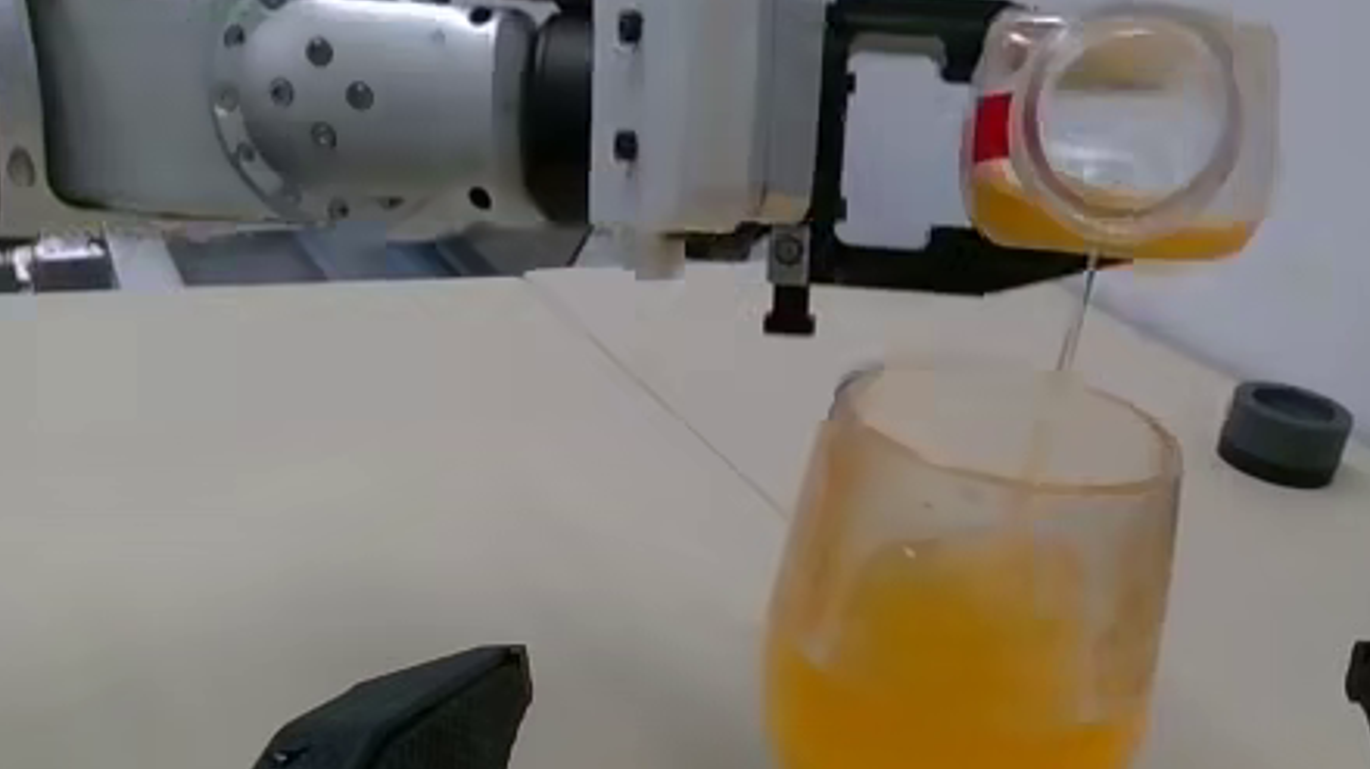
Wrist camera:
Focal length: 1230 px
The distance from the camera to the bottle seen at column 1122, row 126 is 218 mm.
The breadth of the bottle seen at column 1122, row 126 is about 56 mm.
